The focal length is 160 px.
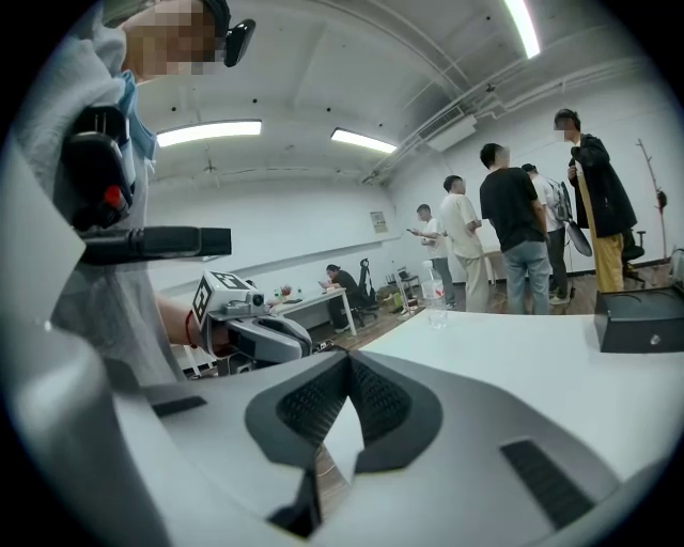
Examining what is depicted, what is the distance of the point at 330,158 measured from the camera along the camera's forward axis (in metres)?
2.853

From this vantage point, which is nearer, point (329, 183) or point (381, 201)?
point (329, 183)

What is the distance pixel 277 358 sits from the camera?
0.487 feet

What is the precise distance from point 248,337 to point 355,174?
3931mm

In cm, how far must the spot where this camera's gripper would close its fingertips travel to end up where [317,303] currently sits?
295.0

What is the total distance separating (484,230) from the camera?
2.442 meters

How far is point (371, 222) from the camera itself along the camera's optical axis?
12.146 ft

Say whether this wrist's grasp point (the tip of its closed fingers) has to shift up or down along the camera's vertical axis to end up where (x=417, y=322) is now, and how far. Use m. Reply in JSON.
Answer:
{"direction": "down", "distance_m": 0.135}

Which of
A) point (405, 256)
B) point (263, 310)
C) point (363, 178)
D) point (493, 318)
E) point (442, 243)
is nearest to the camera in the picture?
point (263, 310)

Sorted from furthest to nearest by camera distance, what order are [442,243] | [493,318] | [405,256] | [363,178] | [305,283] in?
[405,256]
[363,178]
[305,283]
[442,243]
[493,318]

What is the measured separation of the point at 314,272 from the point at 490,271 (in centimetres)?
342.2

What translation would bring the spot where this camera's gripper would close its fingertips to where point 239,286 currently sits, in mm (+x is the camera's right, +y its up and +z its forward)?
(-150, 32, 102)

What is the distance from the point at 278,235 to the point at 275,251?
297 mm

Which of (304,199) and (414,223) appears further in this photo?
(414,223)

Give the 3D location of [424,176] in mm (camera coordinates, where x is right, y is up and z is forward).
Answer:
(1717, 2148, 3125)

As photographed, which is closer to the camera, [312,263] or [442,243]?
[442,243]

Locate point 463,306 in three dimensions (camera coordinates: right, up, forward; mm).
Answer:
(1688, -493, 2063)

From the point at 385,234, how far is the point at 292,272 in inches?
94.09

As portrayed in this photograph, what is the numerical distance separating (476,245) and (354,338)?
1.862 m

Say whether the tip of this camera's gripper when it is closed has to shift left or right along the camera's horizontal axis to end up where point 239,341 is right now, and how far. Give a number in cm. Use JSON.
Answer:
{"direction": "left", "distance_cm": 11.5}

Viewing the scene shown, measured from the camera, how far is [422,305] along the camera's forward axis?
2.632m

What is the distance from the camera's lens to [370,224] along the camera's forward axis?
12.097 feet

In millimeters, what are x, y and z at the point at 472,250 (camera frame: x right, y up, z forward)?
(1208, 214, 1338)

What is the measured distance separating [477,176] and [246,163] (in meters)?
4.122

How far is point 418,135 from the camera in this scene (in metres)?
2.215

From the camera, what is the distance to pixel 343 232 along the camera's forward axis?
10.920 feet

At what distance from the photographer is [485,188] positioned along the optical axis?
3.289 feet
